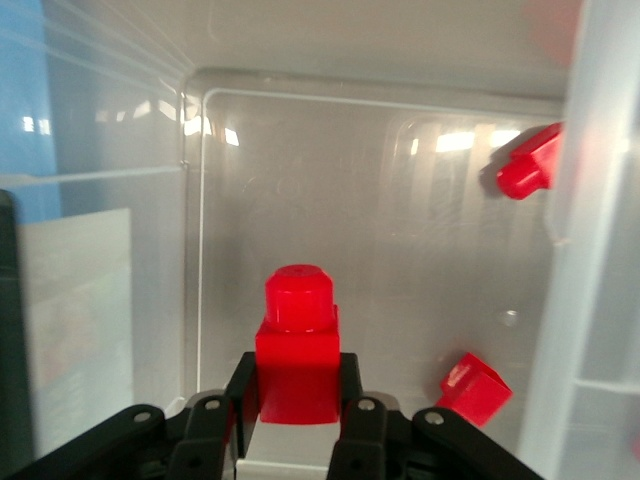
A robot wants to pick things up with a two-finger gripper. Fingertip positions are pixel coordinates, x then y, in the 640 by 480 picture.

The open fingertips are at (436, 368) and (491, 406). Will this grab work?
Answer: Yes

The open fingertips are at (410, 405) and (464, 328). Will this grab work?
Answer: No

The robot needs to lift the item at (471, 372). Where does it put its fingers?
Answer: [[457, 416], [478, 340]]

